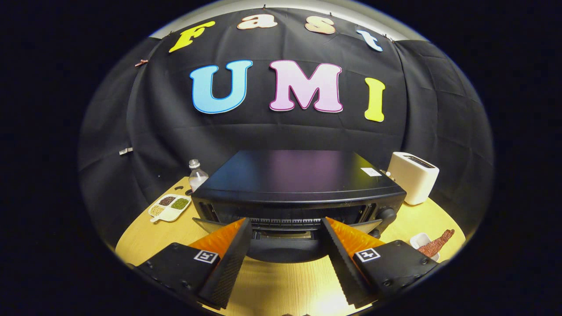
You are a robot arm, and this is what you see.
How far do you reckon the surface at (284, 84) is from the black toaster oven @ (299, 184) (cm)? No need to be exact. Tell me briefly.
Just about 60 centimetres.
The black toaster oven @ (299, 184) further away than the surface at (348, 82)?
No
Not the pixel distance, the real one: how far is the surface at (283, 69) from the surface at (290, 70) (cm)? No need to be exact. Tell me briefly.
3 centimetres or so.
If I drew a straight line from the surface at (306, 192) to the surface at (318, 84), how long would it be (cm)? No need to be exact. Tell me briefly.
My estimate is 66 centimetres.
Next, the distance between the surface at (348, 82) and the surface at (286, 110). Give it in cm. No need to be exact. Tell me briefly.
~40 centimetres
Say the depth of the surface at (290, 70). Give it in cm. No need to be exact. Tell me briefly.
Depth: 55 centimetres.
Which is closer to where the photo was taken from, the surface at (284, 84) or the surface at (306, 192)? Tell me briefly.
the surface at (306, 192)
